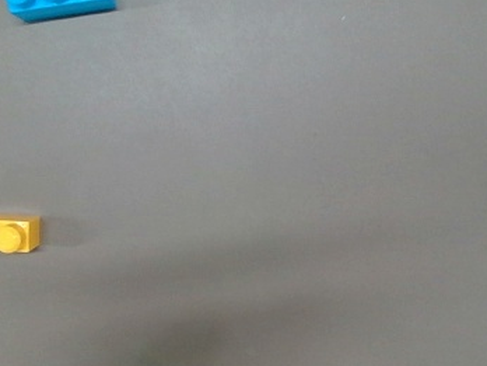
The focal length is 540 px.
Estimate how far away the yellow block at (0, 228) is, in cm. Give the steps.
Physical size ~ 3.5 cm
Endpoints: (0, 215), (0, 250)
Size in the image = 250 - 215 = 35 px
Depth = focal length * physical size / size in the image = 540 * 3.5 / 35 = 54.0 cm
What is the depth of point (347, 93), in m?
0.556
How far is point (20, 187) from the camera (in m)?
0.560
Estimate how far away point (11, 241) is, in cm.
51.8
